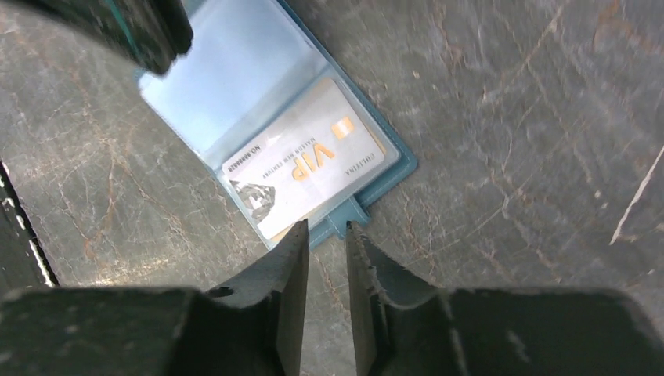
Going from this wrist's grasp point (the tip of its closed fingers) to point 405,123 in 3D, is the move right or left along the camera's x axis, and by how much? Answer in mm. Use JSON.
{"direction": "right", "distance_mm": 44}

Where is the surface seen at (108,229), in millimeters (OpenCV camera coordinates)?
(-160, 29, 243)

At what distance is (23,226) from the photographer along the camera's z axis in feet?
0.847

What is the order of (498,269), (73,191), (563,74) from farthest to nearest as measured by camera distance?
(73,191) > (498,269) > (563,74)

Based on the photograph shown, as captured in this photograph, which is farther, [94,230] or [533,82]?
[94,230]

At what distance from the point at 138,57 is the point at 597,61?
20.4 centimetres

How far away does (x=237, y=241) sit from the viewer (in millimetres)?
224

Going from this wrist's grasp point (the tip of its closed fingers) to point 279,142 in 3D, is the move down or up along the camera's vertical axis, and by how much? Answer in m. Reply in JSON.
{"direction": "up", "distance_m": 0.043}

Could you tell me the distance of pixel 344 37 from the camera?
0.187 metres

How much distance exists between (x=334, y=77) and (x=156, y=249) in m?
0.172

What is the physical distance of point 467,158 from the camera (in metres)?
0.186

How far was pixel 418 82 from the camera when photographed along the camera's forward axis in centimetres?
18.4

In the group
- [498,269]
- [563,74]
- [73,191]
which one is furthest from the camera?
[73,191]

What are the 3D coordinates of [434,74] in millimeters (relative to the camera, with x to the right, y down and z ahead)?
(56, -62, 182)

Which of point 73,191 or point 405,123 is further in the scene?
point 73,191

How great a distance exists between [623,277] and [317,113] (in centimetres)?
18.8

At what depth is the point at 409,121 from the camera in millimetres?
189

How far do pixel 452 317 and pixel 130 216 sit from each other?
9.83 inches

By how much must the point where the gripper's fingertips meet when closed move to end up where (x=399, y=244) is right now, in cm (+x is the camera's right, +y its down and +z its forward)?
(4.3, 1.7, 5.3)

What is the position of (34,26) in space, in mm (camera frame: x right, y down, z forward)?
(-197, -109, 225)

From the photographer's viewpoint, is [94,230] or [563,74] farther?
[94,230]

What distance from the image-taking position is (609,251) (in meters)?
0.180

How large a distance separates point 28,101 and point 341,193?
23.4 centimetres

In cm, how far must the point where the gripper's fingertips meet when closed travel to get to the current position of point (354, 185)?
4.2

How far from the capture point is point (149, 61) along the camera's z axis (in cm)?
11.3

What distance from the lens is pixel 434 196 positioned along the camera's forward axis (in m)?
0.193

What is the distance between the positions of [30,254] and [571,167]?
377mm
